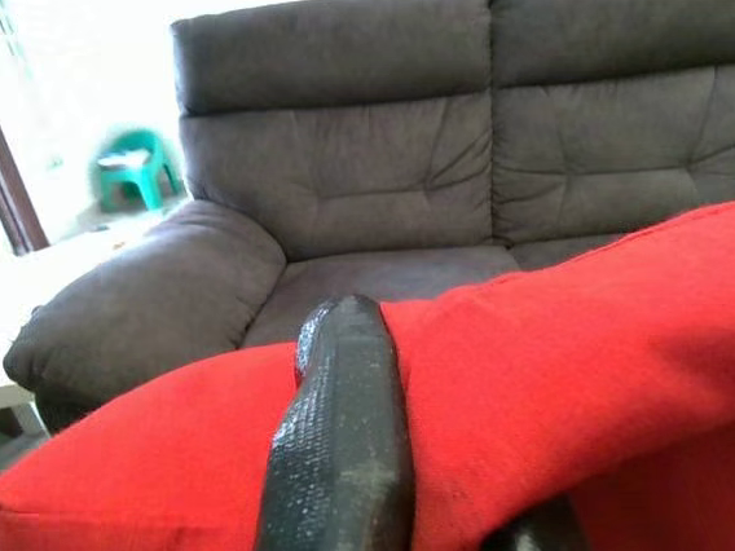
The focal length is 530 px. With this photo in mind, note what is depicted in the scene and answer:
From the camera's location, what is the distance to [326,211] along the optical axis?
1.046m

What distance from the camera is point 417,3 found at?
994 millimetres

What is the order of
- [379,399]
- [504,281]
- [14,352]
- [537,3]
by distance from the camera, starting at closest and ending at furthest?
[379,399] < [504,281] < [14,352] < [537,3]

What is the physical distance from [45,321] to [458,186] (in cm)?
74.7

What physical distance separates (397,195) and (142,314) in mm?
544

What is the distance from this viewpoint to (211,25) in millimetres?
1025

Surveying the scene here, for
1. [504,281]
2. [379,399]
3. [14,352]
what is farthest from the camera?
[14,352]

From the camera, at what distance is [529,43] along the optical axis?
3.252 feet

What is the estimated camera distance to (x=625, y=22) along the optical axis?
0.957 meters

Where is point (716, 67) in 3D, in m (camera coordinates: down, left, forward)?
(-0.384, -0.645, 0.990)

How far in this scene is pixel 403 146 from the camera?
1039mm

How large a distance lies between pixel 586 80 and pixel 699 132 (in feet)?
0.745

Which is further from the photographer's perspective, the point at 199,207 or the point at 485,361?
the point at 199,207

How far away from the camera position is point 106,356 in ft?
2.111

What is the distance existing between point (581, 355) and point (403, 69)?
1036 millimetres

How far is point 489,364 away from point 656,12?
44.23 inches

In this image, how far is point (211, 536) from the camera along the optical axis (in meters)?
0.077

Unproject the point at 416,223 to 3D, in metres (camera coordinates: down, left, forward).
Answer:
(-0.104, -0.093, 1.043)

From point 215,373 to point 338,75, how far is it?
3.276 ft

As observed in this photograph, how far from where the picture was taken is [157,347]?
2.183 ft

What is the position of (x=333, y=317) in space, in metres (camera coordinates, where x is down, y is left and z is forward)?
(0.007, 0.006, 0.084)

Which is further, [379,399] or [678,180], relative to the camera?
[678,180]
